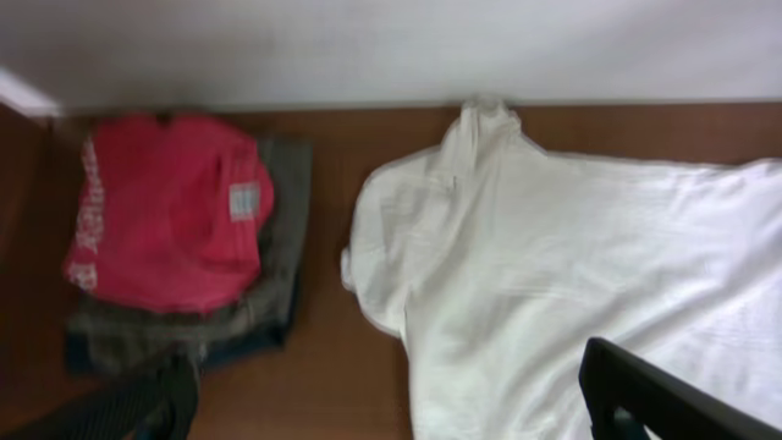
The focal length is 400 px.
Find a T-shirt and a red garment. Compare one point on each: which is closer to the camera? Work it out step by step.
T-shirt: pixel (528, 249), depth: about 49.3 cm
Red garment: pixel (177, 193), depth: about 44.5 cm
Depths: 44.5 < 49.3
Closer to the camera: red garment
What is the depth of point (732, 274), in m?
0.463
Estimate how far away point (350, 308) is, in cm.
49.1
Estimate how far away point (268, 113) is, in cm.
58.8
